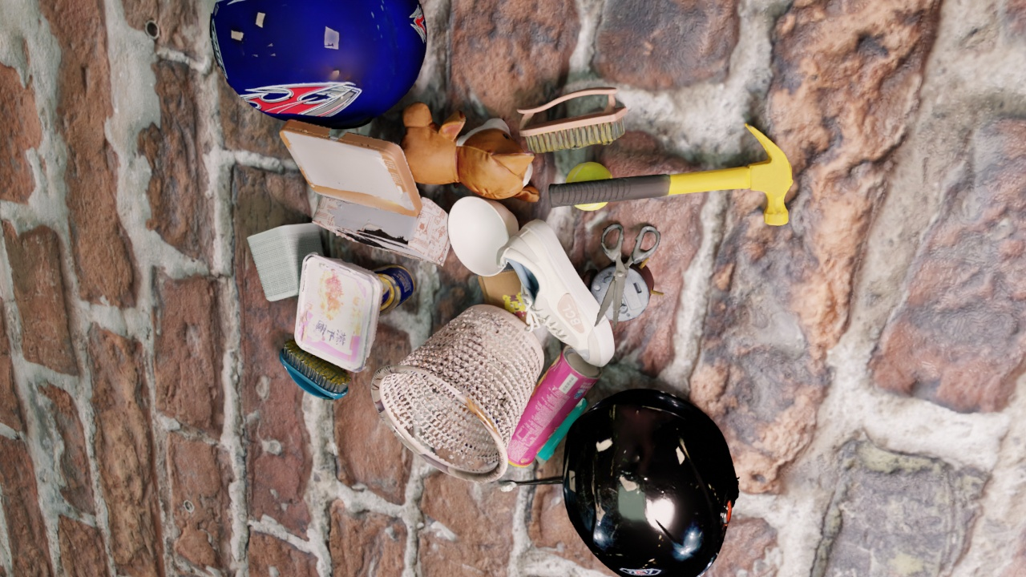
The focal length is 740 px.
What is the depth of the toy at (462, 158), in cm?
102.2
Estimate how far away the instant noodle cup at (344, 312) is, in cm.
116.5
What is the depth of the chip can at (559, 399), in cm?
113.1
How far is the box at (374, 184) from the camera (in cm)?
102.7
